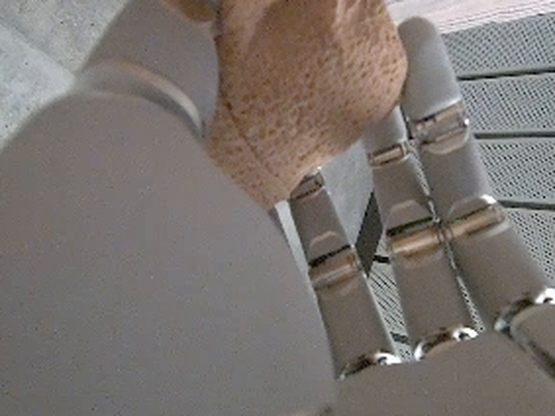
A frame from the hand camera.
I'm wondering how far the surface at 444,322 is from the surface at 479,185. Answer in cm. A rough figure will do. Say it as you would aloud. Three centimetres.
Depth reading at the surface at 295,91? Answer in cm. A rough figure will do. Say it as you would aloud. Eleven centimetres.
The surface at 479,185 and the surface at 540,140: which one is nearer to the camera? The surface at 479,185.
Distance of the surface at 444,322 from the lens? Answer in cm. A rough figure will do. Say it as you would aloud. Eleven centimetres.
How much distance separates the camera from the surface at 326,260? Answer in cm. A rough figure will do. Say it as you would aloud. Fourteen centimetres.
